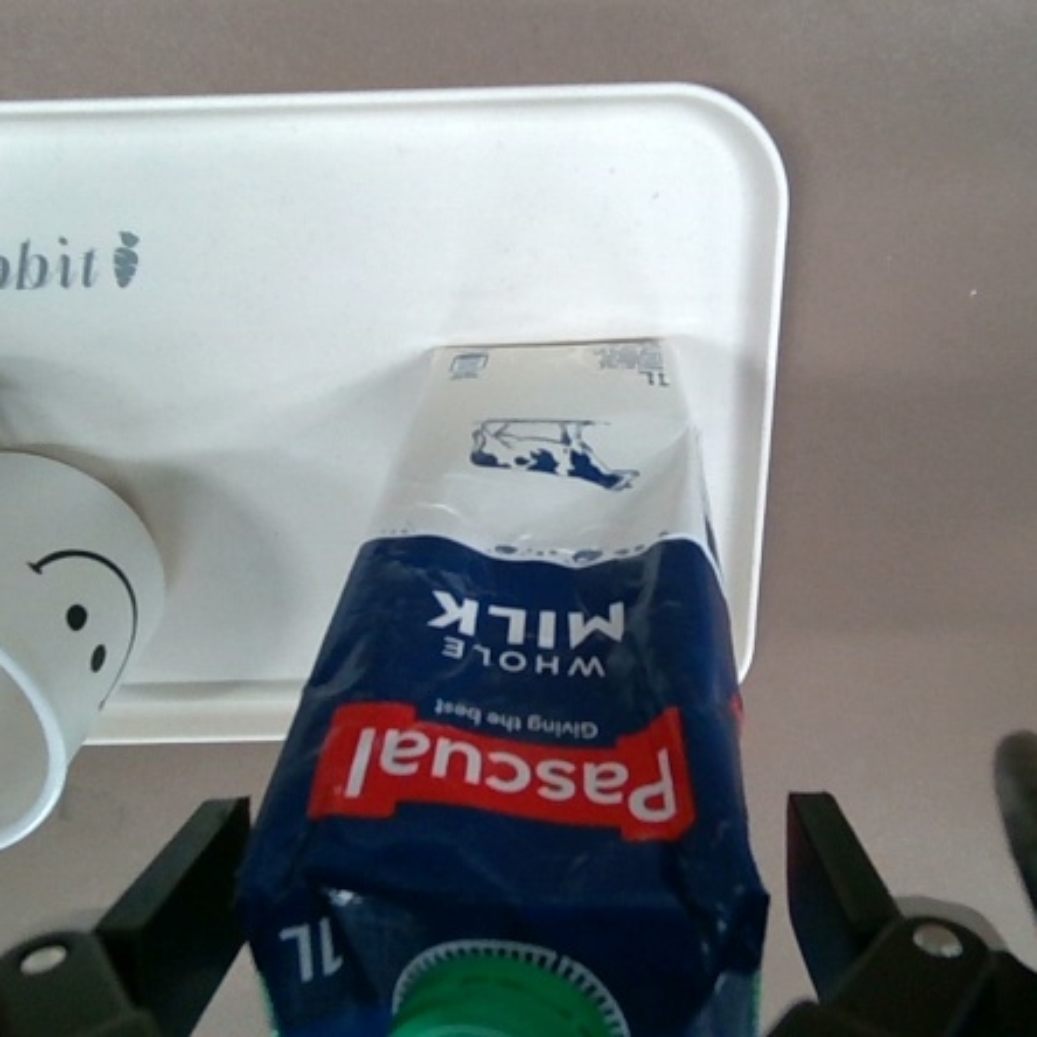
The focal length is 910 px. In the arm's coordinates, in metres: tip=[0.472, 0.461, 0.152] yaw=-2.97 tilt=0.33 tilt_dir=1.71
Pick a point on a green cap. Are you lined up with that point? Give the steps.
Green cap: at (468, 996)
Going straight down, the gripper lands at: (546, 462)
Gap right in the picture ≈ -0.003 m
Gap up in the picture ≈ 0.022 m, after correcting for the viewing angle (in raw pixels, the point is below the landing spot)
Picture right, in the arm's axes = (cos(yaw), sin(yaw)) = (cos(-2.97), sin(-2.97)) = (-0.985, -0.171)
Picture up, in the arm's axes = (-sin(yaw), cos(yaw)) = (0.171, -0.985)
Move = gap right · picture right + gap up · picture up = -0.003 · (-0.985, -0.171) + 0.022 · (0.171, -0.985) = (0.007, -0.021) m
New position = tip + move = (0.472, 0.461) + (0.007, -0.021) = (0.479, 0.440) m
Length of the move = √(0.007² + (-0.021)²) = 0.022 m
Lined up (within 0.02 m)? 0.022 ≥ 0.02, so no
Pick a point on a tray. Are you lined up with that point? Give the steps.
Tray: at (188, 300)
Going straight down, the gripper lands at: (546, 462)
Gap right in the picture ≈ -0.108 m
Gap up in the picture ≈ 0.056 m
Picture right, in the arm's axes = (cos(yaw), sin(yaw)) = (cos(-2.97), sin(-2.97)) = (-0.985, -0.171)
Picture up, in the arm's axes = (-sin(yaw), cos(yaw)) = (0.171, -0.985)
Move = gap right · picture right + gap up · picture up = -0.108 · (-0.985, -0.171) + 0.056 · (0.171, -0.985) = (0.116, -0.037) m
New position = tip + move = (0.472, 0.461) + (0.116, -0.037) = (0.588, 0.424) m
Length of the move = √(0.116² + (-0.037)²) = 0.122 m
Lined up (within 0.02 m)? 0.122 ≥ 0.02, so no
